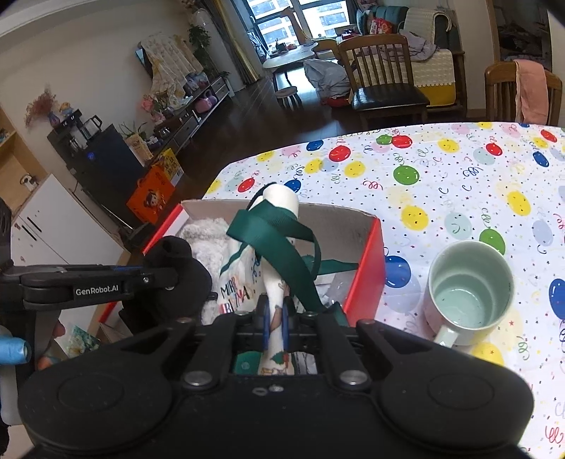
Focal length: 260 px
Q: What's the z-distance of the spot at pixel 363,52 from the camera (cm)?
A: 127.0 cm
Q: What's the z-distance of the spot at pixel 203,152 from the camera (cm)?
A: 272.2 cm
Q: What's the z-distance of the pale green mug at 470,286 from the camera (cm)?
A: 22.1 cm
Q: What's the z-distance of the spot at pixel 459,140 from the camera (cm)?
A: 38.3 cm
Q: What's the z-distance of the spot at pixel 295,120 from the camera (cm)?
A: 240.6 cm
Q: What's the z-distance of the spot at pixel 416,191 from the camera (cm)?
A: 35.3 cm
